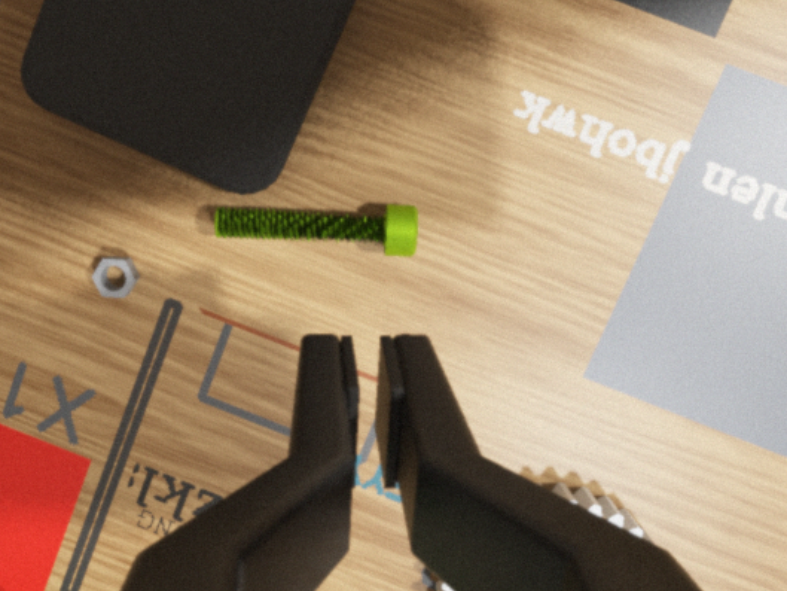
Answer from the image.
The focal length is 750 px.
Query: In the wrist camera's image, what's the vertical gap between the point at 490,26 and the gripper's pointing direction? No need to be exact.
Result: up: 5 centimeters
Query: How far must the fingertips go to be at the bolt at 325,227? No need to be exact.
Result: 6 centimeters
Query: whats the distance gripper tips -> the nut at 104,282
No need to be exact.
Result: 9 centimeters
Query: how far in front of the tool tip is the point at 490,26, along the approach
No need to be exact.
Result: 8 centimeters
